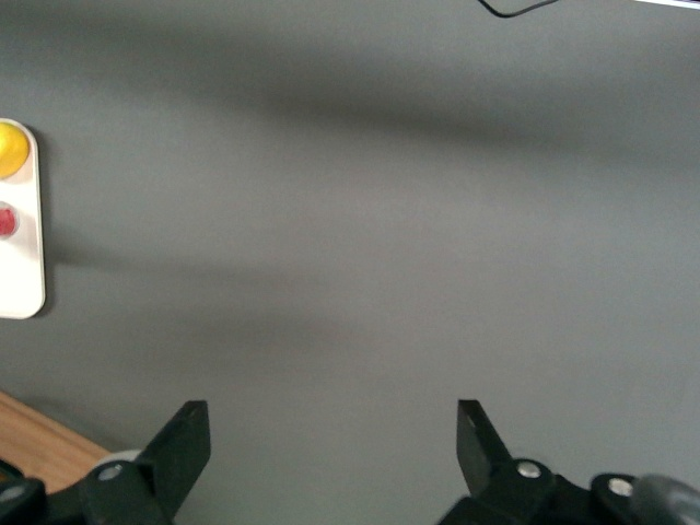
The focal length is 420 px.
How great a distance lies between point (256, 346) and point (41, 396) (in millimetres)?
320

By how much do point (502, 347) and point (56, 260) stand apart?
0.624m

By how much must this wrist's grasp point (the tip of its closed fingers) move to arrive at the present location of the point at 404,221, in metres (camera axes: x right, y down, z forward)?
(0.075, -0.109, 0.406)

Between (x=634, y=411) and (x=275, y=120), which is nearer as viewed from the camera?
(x=275, y=120)

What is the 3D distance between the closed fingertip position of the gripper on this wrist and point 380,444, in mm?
510

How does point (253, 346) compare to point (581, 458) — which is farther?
point (581, 458)

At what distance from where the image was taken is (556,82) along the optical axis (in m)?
0.534

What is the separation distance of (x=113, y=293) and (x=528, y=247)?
569mm

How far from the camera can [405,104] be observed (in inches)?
21.08

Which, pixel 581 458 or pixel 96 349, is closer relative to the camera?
pixel 96 349

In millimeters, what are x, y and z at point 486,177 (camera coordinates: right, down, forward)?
(172, -112, 552)

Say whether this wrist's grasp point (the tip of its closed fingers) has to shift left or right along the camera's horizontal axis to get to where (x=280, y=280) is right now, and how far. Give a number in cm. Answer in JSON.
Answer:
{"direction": "left", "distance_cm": 9.1}

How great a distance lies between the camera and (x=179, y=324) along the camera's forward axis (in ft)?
1.906

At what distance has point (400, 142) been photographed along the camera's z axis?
1.782 feet

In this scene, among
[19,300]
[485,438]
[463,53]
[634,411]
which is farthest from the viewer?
[634,411]

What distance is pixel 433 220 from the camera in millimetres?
561

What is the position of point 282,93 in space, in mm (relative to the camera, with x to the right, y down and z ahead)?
(-91, -215, 531)

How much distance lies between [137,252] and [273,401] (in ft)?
0.918

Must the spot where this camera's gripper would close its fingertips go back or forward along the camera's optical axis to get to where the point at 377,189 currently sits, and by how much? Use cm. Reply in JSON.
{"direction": "forward", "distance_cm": 39.8}

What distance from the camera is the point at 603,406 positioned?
2.007 feet

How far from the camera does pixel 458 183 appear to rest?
553 mm

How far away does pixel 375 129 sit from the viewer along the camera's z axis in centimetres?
54.0

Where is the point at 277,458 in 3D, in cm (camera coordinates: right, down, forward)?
(-11.4, 28.8, 61.8)

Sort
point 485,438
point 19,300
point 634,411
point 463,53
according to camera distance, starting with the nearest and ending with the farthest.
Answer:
point 485,438 → point 463,53 → point 19,300 → point 634,411

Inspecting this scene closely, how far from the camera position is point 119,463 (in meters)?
0.103

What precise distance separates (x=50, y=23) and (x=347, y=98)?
37.5cm

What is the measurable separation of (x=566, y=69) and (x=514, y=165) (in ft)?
0.440
